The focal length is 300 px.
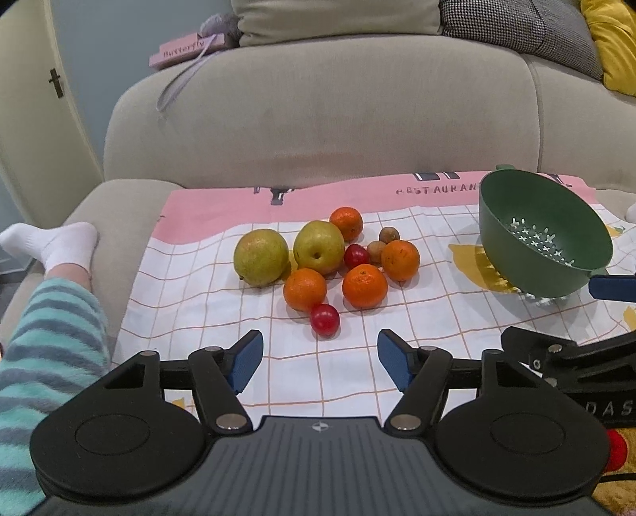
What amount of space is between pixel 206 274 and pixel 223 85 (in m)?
0.36

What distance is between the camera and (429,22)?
0.42 m

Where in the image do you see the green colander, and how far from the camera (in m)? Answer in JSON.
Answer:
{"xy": [545, 234], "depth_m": 0.345}

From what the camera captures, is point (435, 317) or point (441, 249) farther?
point (441, 249)

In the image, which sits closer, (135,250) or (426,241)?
(426,241)

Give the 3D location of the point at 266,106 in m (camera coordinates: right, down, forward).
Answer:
(-0.095, -0.282, 0.472)

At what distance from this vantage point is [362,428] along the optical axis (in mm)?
59

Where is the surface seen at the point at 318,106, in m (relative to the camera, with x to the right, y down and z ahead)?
(-0.002, -0.277, 0.469)

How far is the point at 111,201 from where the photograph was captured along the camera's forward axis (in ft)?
1.53

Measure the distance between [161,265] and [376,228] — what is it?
328 mm

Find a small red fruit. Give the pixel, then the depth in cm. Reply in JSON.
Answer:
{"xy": [325, 320], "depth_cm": 28.4}

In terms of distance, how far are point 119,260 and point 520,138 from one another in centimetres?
76.8

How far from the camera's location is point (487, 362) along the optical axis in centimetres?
8.2

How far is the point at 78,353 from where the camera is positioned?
0.18m

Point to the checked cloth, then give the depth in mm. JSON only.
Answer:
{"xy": [223, 314], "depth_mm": 328}

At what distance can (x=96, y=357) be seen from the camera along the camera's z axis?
0.663ft

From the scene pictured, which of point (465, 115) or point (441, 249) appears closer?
point (441, 249)

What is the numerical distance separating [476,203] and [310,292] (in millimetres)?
313

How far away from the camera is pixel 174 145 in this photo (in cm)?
50.3

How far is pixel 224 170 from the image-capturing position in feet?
1.72
